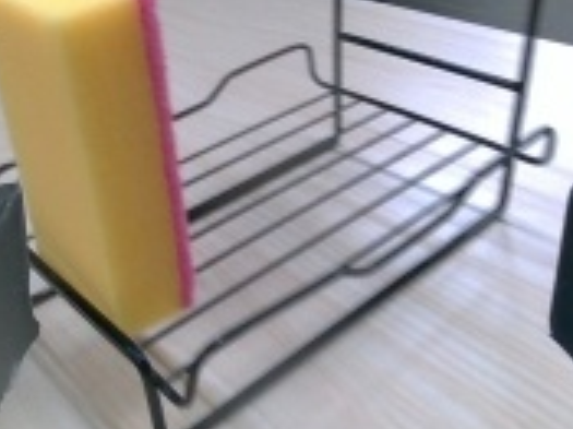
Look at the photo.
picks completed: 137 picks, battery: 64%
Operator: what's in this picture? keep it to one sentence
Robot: a yellow sponge with a pink scouring side is standing upright by a black wire rack on a pale, wood-look surface.
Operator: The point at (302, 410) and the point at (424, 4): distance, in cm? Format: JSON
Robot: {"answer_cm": 152.5}
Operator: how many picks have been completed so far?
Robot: 137 picks
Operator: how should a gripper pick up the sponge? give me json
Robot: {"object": "sponge", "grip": "pinch it gently across its two broad faces", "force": "light, since it's soft and squashes easily", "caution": "lift it clear of the wire rack before moving sideways"}
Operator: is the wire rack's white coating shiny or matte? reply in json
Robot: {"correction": "the wire rack isn't white, it's black"}
